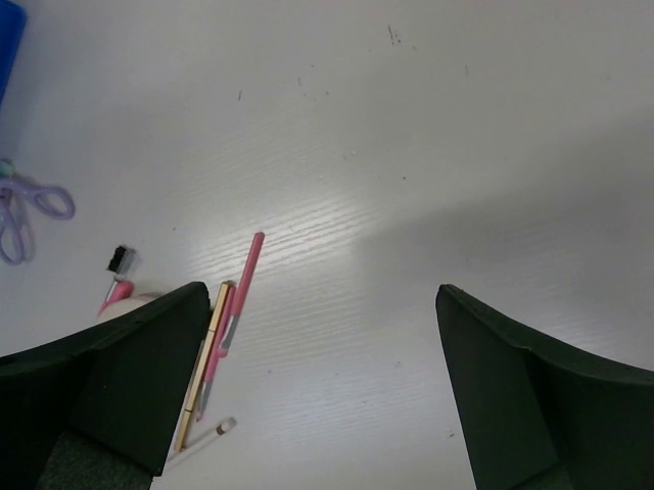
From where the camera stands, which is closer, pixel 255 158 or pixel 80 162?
pixel 255 158

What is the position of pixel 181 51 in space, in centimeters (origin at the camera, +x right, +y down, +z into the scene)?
(-11.8, -14.5, 30.3)

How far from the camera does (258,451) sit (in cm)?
31.9

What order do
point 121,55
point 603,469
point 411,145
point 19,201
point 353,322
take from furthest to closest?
1. point 19,201
2. point 121,55
3. point 353,322
4. point 411,145
5. point 603,469

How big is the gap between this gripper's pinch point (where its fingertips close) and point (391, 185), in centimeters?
14.6

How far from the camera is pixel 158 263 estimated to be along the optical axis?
32.4 cm

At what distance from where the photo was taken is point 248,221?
0.992 feet

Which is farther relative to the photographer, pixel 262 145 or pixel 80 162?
pixel 80 162

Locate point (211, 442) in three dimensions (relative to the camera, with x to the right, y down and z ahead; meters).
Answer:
(-0.103, 0.166, 0.328)

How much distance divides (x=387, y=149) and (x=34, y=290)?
335mm

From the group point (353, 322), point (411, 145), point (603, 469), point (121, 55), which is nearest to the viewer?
point (603, 469)

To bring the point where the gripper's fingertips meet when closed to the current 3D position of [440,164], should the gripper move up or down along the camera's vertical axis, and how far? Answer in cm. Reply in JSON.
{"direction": "up", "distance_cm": 7.1}

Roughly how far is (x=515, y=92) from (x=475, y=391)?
0.213 m

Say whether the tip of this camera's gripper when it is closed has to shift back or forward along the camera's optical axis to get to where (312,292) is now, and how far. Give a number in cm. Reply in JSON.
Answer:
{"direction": "forward", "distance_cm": 14.7}

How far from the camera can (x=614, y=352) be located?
0.253 metres

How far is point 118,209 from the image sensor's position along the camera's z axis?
32.8 cm

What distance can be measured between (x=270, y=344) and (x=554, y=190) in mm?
226

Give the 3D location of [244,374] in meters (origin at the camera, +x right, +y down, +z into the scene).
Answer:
(-0.072, 0.104, 0.315)

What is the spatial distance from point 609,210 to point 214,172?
0.891 ft

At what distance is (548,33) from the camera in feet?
0.806

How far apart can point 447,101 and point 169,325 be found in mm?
223

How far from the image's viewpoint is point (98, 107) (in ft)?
1.061

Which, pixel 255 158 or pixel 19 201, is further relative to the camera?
pixel 19 201

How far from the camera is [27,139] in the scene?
0.342 metres

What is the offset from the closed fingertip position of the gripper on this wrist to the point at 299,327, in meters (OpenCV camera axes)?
(-0.021, 0.045, 0.152)

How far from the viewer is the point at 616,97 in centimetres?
24.0

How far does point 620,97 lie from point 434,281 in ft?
0.521
